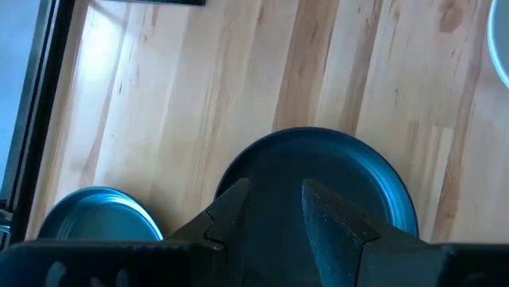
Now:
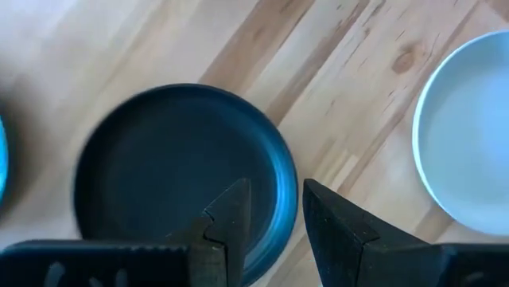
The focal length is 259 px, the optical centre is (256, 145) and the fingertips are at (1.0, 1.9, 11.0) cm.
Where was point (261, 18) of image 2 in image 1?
[298, 56]
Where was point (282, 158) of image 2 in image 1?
[372, 160]
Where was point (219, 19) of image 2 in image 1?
[266, 75]
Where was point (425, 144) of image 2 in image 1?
out of view
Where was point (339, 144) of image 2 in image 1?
[425, 123]
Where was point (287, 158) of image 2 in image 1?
[377, 158]
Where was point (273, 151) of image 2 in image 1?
[361, 157]
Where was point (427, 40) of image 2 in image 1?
out of view
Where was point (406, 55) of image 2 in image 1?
[450, 11]
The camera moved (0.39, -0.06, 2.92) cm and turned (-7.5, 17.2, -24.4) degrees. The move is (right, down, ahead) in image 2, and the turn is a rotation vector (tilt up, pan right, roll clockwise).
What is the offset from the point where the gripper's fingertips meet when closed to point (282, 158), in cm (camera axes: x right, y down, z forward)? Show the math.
In image 1: (372, 160)
Lens distortion: small
Corrected for the turn = (372, 160) rotated by (7.5, -17.2, 24.4) degrees = (281, 154)
Shift in y = 154 − 158 = -4 px, too small to triangulate
Depth by eye ≈ 24.0 cm
Right of the camera = (x − centre x) × depth ÷ focal length = (282 − 256) × 24.0 ÷ 259 = 2.4 cm
Down from the camera = (y − centre y) × depth ÷ focal length = (158 − 145) × 24.0 ÷ 259 = 1.2 cm
Offset = (right, down, depth) − fingertips = (2.4, 1.2, 24.0) − (1.0, 1.9, 11.0) = (1.4, -0.7, 13.0) cm
Between the fingers? no
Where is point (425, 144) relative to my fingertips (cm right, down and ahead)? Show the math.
In image 1: out of view, so can't triangulate
Depth by eye ≈ 26.1 cm
Right of the camera ≈ 17.3 cm
Down from the camera ≈ -0.1 cm
Offset = (right, down, depth) − fingertips = (17.3, -0.1, 26.1) − (1.0, 1.9, 11.0) = (16.3, -2.0, 15.1) cm
Between the fingers? no
